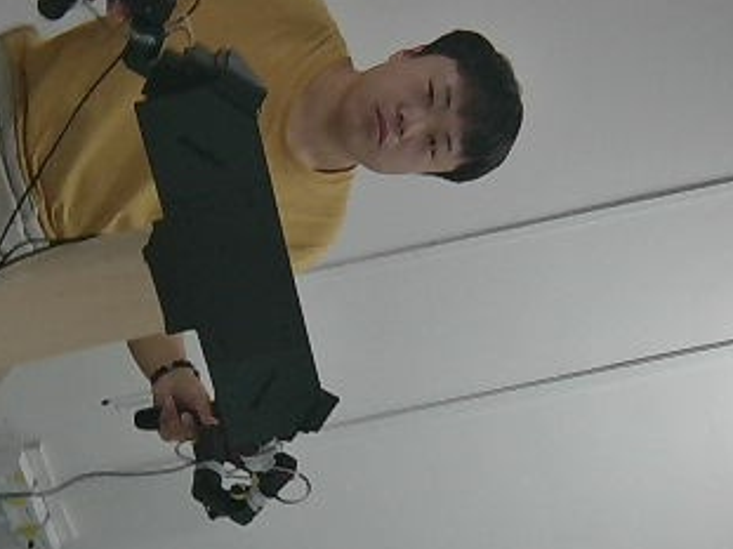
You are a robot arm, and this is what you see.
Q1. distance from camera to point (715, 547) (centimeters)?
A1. It's 298.8 centimeters away.

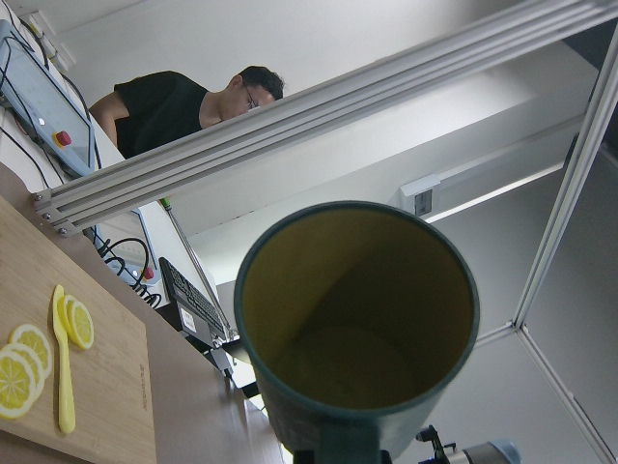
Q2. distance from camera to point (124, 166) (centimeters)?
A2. It's 58.5 centimeters away.

